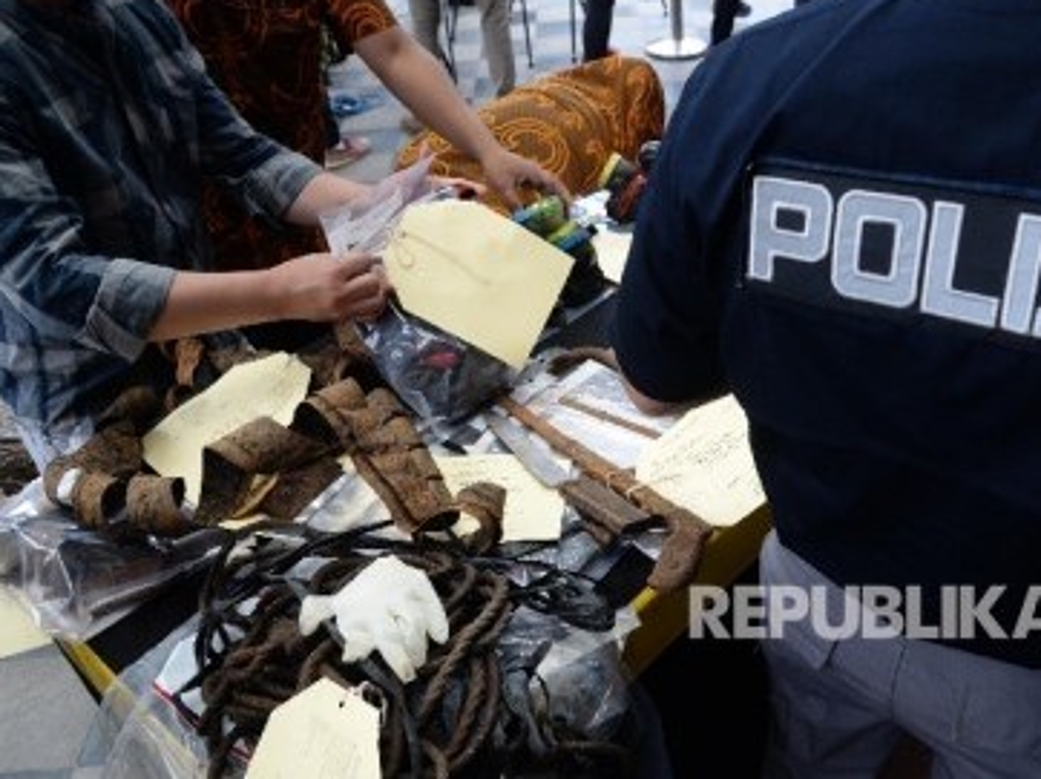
How wide should I open the fingers to get around the white glove? Answer in a sentence. Side to side, the width of the white glove is about 0.11 metres.
How wide should I open the fingers to get around the yellow envelope at pixel 475,277? Answer in a sentence. Side to side, the width of the yellow envelope at pixel 475,277 is about 0.19 metres.
Tell me: the white glove or the yellow envelope at pixel 475,277, which is nearer the camera? Answer in a sentence. Between the white glove and the yellow envelope at pixel 475,277, the one closer to the camera is the white glove.
Quick one: depth of the plastic wrapping at pixel 404,334? Answer in a sentence. Seen from the camera, the plastic wrapping at pixel 404,334 lies at a depth of 1.72 metres.
